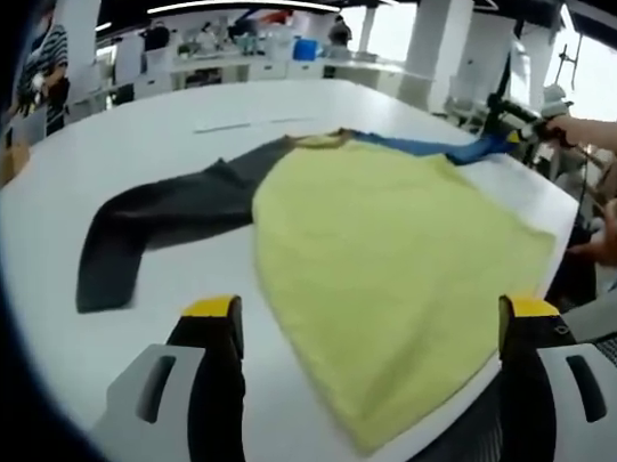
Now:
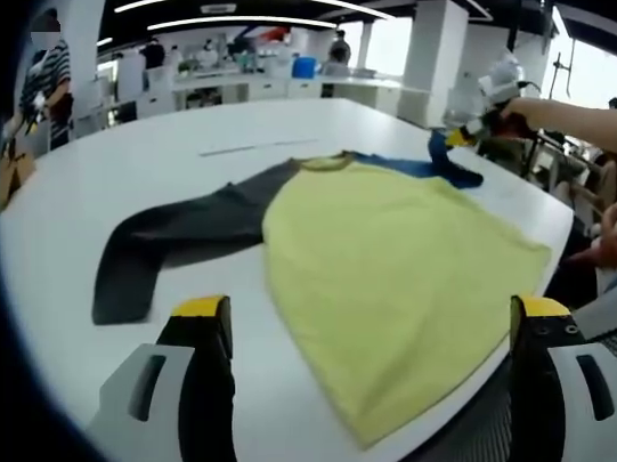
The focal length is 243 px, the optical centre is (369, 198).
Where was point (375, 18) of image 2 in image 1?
[379, 3]
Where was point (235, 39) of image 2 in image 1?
[236, 21]
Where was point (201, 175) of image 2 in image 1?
[193, 152]
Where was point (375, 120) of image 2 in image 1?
[376, 100]
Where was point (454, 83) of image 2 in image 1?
[457, 70]
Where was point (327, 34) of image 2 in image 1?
[329, 18]
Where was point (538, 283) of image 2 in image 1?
[544, 274]
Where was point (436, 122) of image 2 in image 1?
[437, 108]
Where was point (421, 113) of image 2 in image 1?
[422, 98]
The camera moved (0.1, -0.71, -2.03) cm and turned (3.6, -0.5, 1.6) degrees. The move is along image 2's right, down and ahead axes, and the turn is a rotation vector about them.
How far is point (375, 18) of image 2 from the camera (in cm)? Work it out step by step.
In image 1: (379, 3)
Lens distortion: too large to triangulate
Depth ≈ 452.0 cm
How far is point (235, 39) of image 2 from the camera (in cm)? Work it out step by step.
In image 1: (236, 21)
Lens distortion: too large to triangulate
Depth ≈ 404.7 cm
